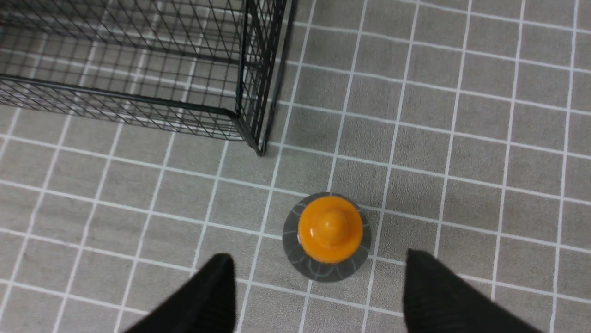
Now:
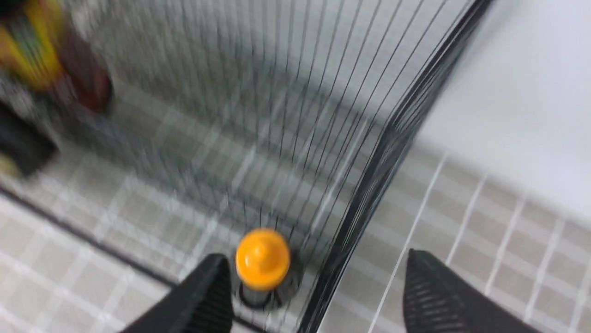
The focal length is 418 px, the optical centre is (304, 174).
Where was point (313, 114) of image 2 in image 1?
out of view
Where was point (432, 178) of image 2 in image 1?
out of view
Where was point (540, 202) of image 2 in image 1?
out of view
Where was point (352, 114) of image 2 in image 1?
out of view
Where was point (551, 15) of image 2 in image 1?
out of view
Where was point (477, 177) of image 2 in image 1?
out of view
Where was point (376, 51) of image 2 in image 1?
out of view
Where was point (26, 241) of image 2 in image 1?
out of view
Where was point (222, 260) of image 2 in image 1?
on the gripper
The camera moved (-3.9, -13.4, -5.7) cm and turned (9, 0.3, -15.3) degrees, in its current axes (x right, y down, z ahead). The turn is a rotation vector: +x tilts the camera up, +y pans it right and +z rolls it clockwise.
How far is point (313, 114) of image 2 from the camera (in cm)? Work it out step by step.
Match in image 1: out of view, so can't triangulate
Depth by eye ≈ 51.3 cm
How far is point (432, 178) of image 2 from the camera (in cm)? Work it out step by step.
Match in image 1: out of view, so can't triangulate
Depth by eye ≈ 50.5 cm
